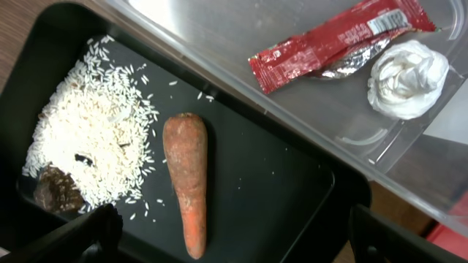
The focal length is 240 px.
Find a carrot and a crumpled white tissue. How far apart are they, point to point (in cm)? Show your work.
Carrot: pixel (189, 179), depth ≈ 18.3 cm
Crumpled white tissue: pixel (408, 77), depth ≈ 15.9 cm
Offset across the image ≈ 17.0 cm
Depth offset = 18.3 - 15.9 = 2.4 cm
Straight-line distance = √(offset across the image² + depth offset²) = √(17.0² + 2.4²) = 17.2 cm
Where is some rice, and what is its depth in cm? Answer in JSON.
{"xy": [88, 135], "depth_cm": 20.1}
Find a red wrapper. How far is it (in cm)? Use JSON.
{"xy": [330, 44], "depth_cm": 17.5}
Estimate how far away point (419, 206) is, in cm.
21.9
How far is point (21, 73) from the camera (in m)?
0.162
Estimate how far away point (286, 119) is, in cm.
20.5
